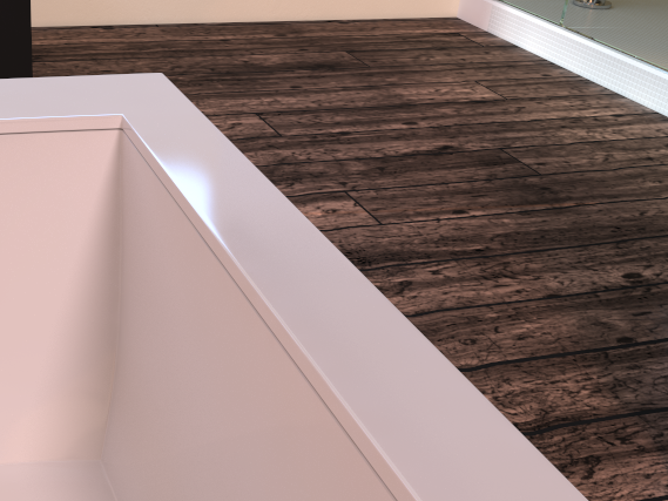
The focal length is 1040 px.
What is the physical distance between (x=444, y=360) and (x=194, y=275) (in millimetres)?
276

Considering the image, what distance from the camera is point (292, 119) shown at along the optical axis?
319 centimetres

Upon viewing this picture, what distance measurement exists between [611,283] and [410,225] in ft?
1.57

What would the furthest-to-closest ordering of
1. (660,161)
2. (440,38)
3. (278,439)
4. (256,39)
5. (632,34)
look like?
1. (440,38)
2. (256,39)
3. (632,34)
4. (660,161)
5. (278,439)

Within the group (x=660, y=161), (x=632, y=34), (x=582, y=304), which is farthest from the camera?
(x=632, y=34)

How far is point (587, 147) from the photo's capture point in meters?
3.21

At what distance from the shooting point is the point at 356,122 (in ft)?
10.5

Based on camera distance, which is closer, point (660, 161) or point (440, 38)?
point (660, 161)

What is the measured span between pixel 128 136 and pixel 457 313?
1231 millimetres

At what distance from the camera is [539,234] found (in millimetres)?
2584

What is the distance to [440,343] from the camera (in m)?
2.05

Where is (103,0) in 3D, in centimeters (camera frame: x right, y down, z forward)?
(-88, -96, 395)

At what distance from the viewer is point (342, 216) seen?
8.38 feet

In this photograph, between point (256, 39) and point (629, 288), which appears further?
point (256, 39)

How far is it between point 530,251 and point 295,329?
1.84 meters

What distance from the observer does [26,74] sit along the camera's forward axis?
2.82 m

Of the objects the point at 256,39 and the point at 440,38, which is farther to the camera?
the point at 440,38

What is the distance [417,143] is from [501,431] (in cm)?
250

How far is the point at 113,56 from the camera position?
3614 mm

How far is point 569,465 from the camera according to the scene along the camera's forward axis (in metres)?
1.75

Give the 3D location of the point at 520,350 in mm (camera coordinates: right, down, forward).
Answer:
(360, 195, 2065)

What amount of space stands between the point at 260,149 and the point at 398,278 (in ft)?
2.63

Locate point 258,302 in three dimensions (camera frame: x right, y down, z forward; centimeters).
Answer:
(-5, 4, 75)
